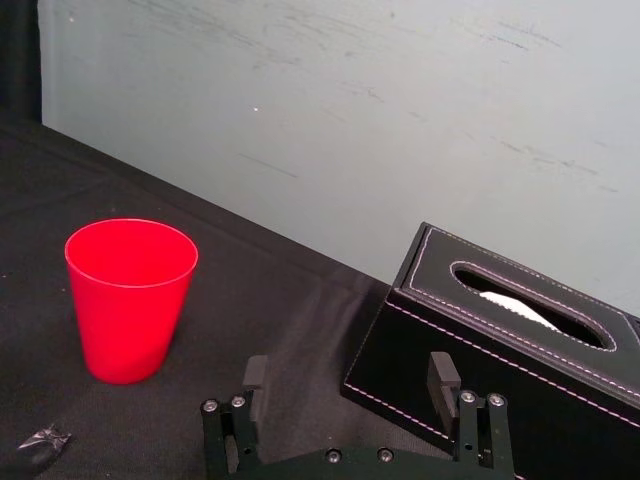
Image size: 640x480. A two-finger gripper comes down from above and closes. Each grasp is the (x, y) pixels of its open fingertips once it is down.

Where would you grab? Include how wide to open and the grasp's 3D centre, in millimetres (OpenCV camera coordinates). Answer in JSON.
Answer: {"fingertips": [[41, 288], [209, 294]], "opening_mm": 85, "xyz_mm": [-107, 25, 219]}

